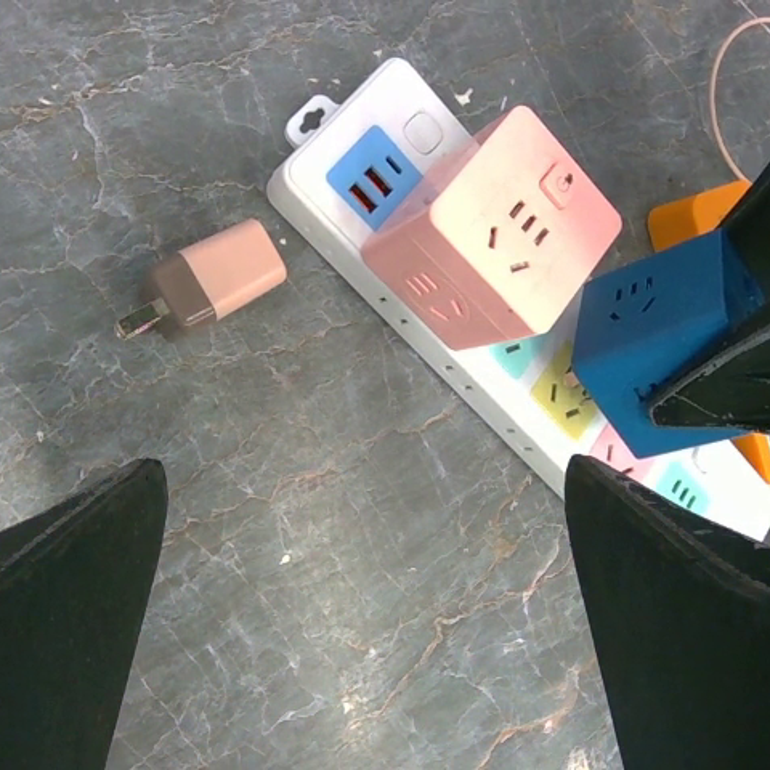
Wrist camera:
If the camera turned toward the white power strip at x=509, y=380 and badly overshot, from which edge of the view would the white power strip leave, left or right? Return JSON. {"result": "left"}
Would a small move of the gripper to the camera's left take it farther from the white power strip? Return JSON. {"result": "yes"}
